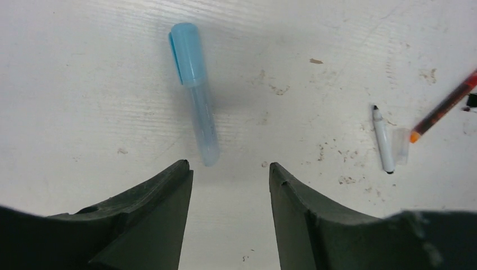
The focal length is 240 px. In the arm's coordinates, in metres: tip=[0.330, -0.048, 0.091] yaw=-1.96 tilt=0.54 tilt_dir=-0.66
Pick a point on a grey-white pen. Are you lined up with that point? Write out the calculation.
Grey-white pen: pixel (379, 126)
Spot straight below the gripper: (218, 124)
Offset right in the image: about 0.164 m
Offset up in the image: about -0.007 m
Image right, in the arm's axes = (cos(yaw), sin(yaw)) = (cos(-1.96), sin(-1.96)) = (-0.379, -0.925)
Image up, in the arm's axes = (-sin(yaw), cos(yaw)) = (0.925, -0.379)
Move = offset right * image right + offset up * image up = 0.164 * (-0.379, -0.925) + (-0.007) * (0.925, -0.379) = (-0.069, -0.149) m
Goal = tip + move = (0.330, -0.048) + (-0.069, -0.149) = (0.261, -0.197) m
Length of the move = sqrt((-0.069)^2 + (-0.149)^2) = 0.164 m
Lined up (within 0.02 m)? 0.164 >= 0.02, so no
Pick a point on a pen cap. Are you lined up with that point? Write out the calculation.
Pen cap: pixel (184, 39)
Spot straight below the gripper: (218, 124)
Offset right in the image: about -0.025 m
Offset up in the image: about 0.073 m
Image right, in the arm's axes = (cos(yaw), sin(yaw)) = (cos(-1.96), sin(-1.96)) = (-0.379, -0.925)
Image up, in the arm's axes = (-sin(yaw), cos(yaw)) = (0.925, -0.379)
Move = offset right * image right + offset up * image up = -0.025 * (-0.379, -0.925) + 0.073 * (0.925, -0.379) = (0.077, -0.005) m
Goal = tip + move = (0.330, -0.048) + (0.077, -0.005) = (0.407, -0.053) m
Length of the move = sqrt(0.077^2 + (-0.005)^2) = 0.077 m
Lined up (within 0.02 m)? 0.077 >= 0.02, so no
